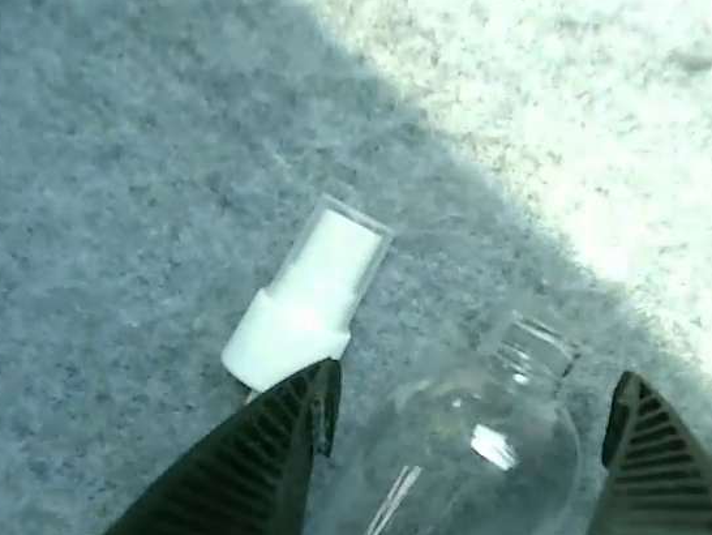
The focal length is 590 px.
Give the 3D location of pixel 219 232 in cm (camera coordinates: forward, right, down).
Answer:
(13.5, -3.1, -0.8)

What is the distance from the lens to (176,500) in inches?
3.34

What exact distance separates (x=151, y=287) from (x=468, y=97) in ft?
0.273

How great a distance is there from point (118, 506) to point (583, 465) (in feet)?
0.359

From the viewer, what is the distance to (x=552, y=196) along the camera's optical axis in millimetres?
127

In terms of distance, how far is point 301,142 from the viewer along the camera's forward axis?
0.431ft

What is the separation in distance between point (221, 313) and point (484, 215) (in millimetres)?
64

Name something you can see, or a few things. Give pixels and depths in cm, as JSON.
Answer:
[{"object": "bottle", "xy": [483, 475], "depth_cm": 13.0}]

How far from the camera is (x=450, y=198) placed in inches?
5.08

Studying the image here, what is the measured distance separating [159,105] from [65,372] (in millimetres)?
65

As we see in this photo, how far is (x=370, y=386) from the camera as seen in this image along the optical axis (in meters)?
0.135

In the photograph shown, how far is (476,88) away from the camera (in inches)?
4.98

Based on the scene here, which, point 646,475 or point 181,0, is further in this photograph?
point 181,0

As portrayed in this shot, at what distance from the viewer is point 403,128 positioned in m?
0.129

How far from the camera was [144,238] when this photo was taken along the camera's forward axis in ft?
0.448

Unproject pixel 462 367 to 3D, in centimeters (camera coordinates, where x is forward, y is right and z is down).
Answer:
(13.2, 2.4, 2.3)
